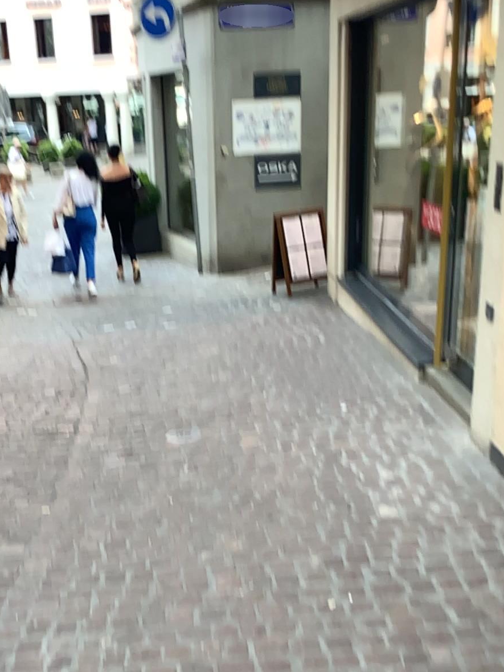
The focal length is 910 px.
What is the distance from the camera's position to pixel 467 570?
10.8 feet

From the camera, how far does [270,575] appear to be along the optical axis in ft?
10.8

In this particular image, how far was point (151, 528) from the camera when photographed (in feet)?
12.4

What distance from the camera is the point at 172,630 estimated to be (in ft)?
9.54

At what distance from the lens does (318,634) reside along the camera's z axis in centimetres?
286

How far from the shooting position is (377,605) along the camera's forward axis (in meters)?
3.04

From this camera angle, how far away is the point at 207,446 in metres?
4.82

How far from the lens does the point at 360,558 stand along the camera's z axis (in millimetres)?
3412

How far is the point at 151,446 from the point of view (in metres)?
4.86
